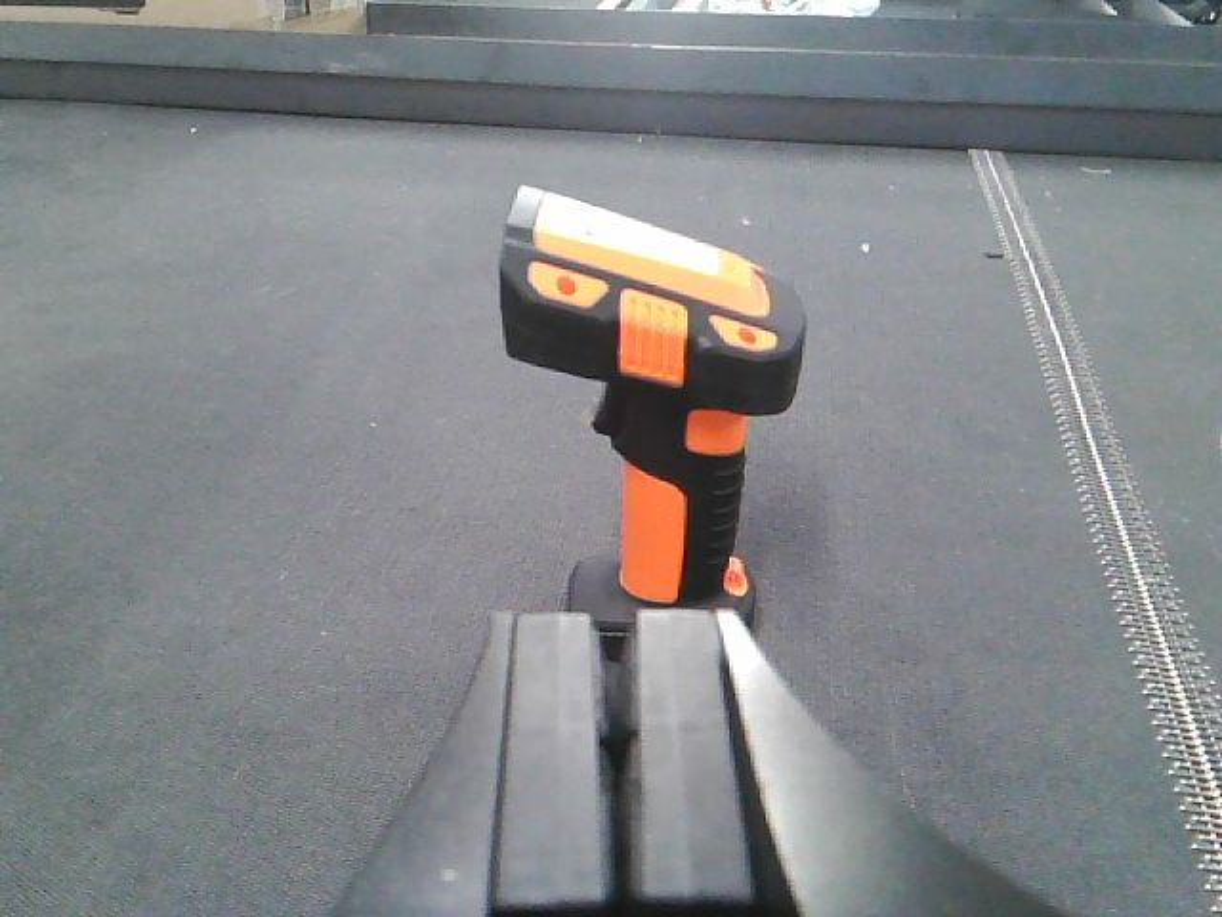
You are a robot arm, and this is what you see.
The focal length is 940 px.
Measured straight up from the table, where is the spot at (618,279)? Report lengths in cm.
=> 17.1
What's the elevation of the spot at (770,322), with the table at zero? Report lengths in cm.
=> 15.5
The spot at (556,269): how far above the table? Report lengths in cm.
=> 17.6
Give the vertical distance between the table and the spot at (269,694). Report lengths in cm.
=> 0.0
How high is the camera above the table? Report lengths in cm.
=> 30.6
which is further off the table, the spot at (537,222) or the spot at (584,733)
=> spot at (584,733)
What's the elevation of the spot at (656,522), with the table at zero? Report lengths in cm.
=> 6.3
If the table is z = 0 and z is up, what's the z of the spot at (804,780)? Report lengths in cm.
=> 23.2
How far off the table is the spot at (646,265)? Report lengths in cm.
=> 17.2
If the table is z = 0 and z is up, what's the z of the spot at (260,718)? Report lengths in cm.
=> 0.0
